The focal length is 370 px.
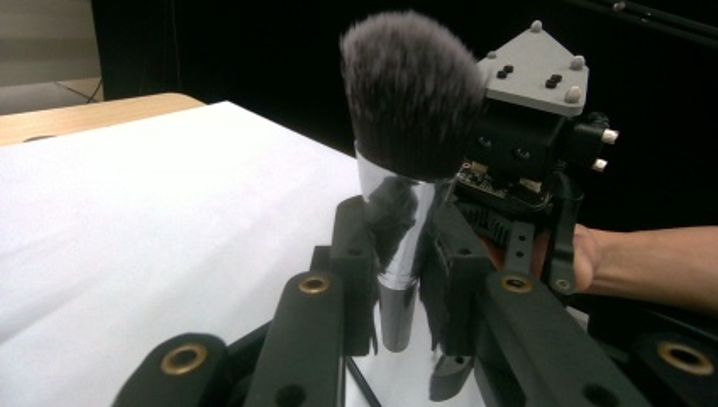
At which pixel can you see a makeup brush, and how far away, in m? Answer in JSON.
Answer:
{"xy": [412, 94], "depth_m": 0.059}

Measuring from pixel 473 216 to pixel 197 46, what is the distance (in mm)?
1316

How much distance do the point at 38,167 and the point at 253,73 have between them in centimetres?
91.0

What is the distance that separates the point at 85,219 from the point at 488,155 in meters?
0.302

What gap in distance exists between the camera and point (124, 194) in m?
0.327

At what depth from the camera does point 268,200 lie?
0.386 meters

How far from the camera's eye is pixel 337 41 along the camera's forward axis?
3.146 feet

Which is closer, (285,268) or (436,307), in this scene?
(436,307)

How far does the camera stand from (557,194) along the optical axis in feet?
0.606

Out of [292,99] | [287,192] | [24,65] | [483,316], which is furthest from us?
[24,65]

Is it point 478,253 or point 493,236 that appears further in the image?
point 493,236

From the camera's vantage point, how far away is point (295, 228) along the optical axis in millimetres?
360

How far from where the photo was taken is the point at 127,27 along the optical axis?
1126 millimetres

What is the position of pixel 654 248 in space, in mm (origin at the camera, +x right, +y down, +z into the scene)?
(227, 34, 281)

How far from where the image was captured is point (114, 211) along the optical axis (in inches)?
12.03

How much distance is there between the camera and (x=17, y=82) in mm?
1275

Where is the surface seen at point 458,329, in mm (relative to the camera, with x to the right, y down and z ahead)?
(21, 27, 80)

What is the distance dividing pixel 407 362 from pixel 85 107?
0.512m
